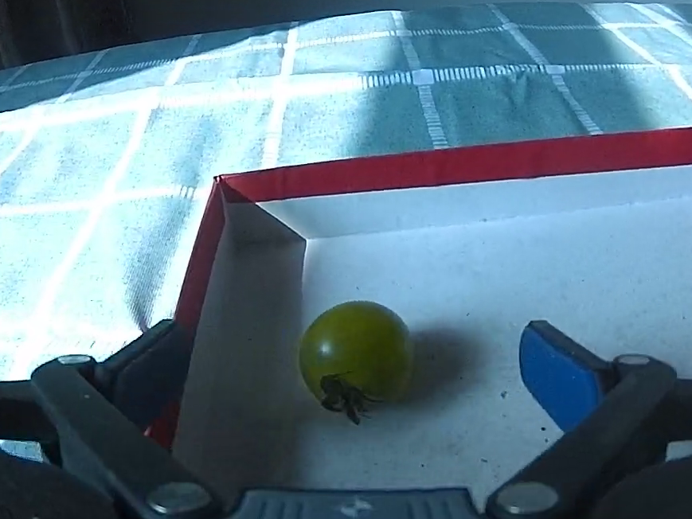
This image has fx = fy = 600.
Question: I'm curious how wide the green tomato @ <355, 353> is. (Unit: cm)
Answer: Close to 3.4 centimetres.

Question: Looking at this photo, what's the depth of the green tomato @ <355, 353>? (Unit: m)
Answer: Close to 0.163 metres.

